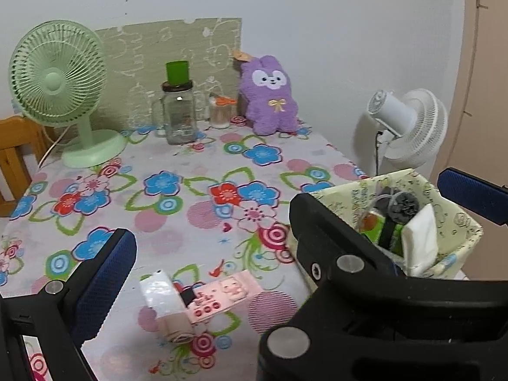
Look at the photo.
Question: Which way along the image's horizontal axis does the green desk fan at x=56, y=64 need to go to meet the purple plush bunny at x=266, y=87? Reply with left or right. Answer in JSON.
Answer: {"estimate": "right"}

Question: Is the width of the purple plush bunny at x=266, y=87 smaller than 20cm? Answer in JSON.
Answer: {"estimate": true}

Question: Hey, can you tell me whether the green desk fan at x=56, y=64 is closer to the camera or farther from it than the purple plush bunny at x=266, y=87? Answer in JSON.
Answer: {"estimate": "closer"}

